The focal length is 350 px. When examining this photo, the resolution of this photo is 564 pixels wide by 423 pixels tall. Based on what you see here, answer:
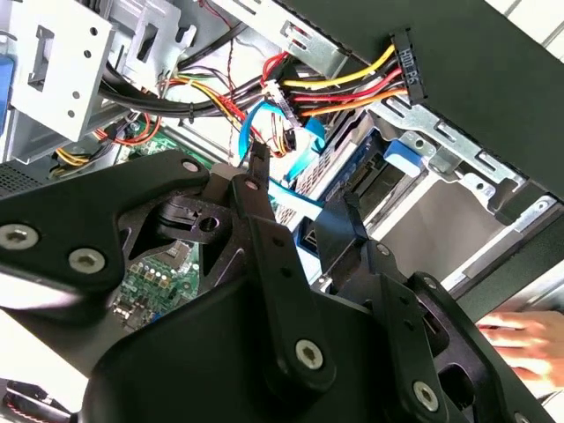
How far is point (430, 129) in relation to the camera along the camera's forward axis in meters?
0.141

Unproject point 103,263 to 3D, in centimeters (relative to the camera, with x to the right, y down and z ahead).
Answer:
(-3.3, 1.0, 6.5)

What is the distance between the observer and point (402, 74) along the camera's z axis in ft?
0.375

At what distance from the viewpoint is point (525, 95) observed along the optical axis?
0.413 ft

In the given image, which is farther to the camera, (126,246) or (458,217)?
(458,217)

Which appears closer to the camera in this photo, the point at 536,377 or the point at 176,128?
the point at 176,128

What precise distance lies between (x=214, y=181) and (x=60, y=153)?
23.8 cm

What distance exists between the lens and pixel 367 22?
4.76 inches

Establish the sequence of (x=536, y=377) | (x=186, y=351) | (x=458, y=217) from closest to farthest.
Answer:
(x=186, y=351), (x=458, y=217), (x=536, y=377)

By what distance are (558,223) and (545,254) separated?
1.6cm

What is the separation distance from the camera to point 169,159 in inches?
4.09

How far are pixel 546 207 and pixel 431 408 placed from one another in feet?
0.422

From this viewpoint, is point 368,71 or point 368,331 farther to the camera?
point 368,71

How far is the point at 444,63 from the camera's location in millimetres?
124

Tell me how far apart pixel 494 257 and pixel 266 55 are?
0.224 meters

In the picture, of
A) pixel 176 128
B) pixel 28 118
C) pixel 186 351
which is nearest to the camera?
pixel 186 351

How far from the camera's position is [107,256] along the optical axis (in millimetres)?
67

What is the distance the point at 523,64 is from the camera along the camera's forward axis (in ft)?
0.399

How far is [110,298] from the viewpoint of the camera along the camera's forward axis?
65mm

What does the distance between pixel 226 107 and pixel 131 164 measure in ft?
0.525

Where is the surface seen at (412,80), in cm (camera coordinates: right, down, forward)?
(4.3, -4.2, 11.3)

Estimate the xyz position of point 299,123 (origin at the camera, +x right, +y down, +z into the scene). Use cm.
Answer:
(0.8, -3.5, 14.1)

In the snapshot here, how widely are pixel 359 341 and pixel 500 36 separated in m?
0.113
